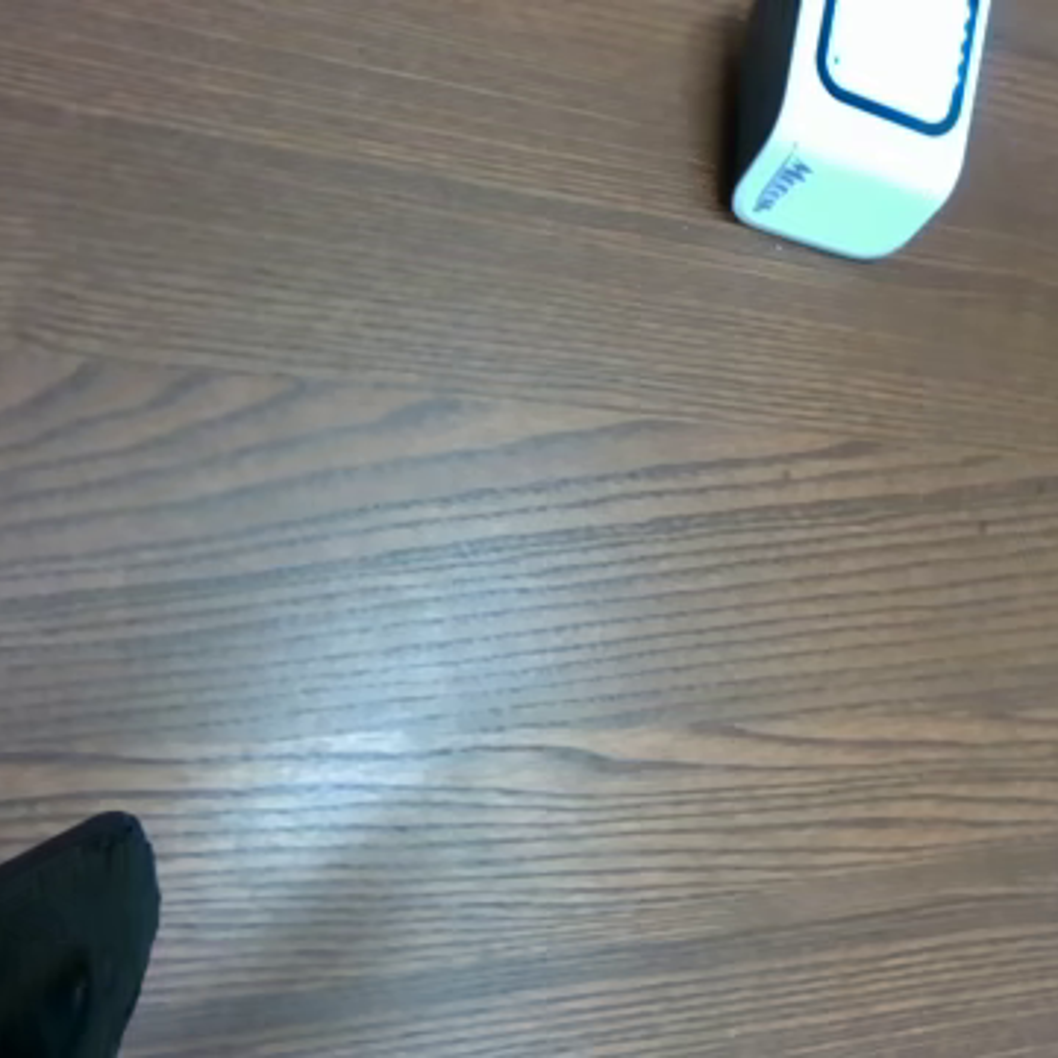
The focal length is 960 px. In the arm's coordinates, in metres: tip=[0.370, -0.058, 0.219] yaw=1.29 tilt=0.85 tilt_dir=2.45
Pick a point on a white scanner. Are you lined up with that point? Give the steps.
White scanner: pixel (859, 69)
Where the gripper would land if lowered vertically: (335, 840)
Gap right in the picture ≈ 0.161 m
Gap up in the picture ≈ 0.291 m
Picture right, in the arm's axes = (cos(yaw), sin(yaw)) = (cos(1.29), sin(1.29)) = (0.277, 0.961)
Picture up, in the arm's axes = (-sin(yaw), cos(yaw)) = (-0.961, 0.277)
Move = gap right · picture right + gap up · picture up = 0.161 · (0.277, 0.961) + 0.291 · (-0.961, 0.277) = (-0.235, 0.235) m
Target = tip + move = (0.370, -0.058) + (-0.235, 0.235) = (0.135, 0.177) m
Length of the move = √((-0.235)² + 0.235²) = 0.332 m
Lined up (within 0.02 m)? 0.332 ≥ 0.02, so no
